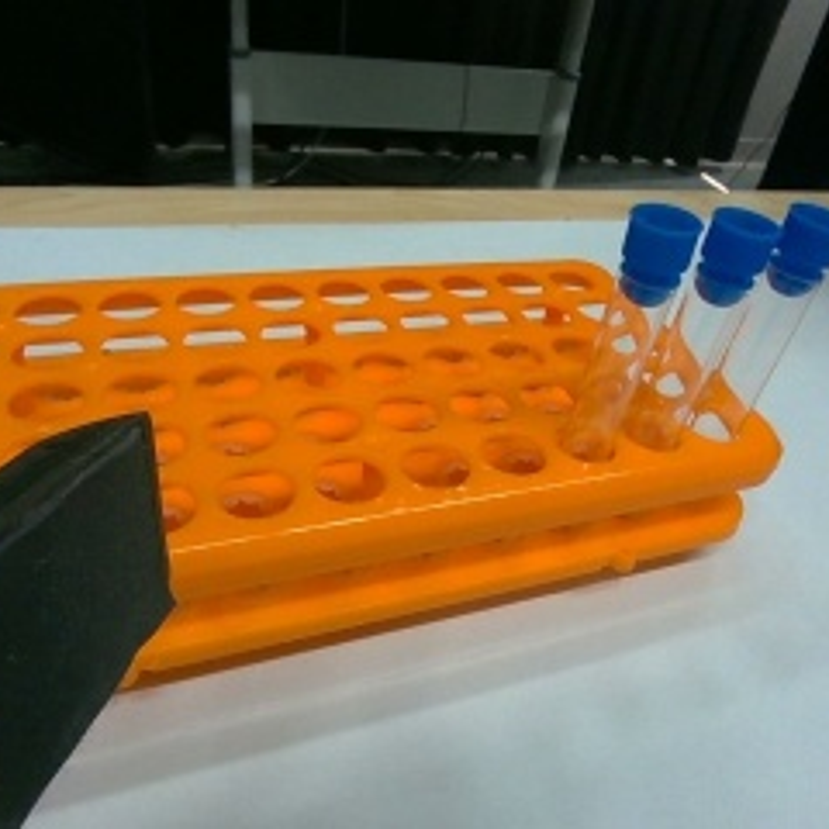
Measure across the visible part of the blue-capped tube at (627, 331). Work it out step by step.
True size: about 1.4 cm
Endpoints: (598, 322), (654, 341)
Size in the image = sqrt((654 - 598)^2 + (341 - 322)^2) = 59 px
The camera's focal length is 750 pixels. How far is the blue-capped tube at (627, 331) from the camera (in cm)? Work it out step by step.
Distance = focal length * true size / size in the image = 750 * 1.4 / 59 = 17.8 cm
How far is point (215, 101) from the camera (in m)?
2.010
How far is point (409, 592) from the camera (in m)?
0.193
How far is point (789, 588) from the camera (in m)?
0.243
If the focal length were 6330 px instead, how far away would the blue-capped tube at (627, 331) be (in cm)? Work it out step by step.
Distance = focal length * true size / size in the image = 6330 * 1.4 / 59 = 150.2 cm
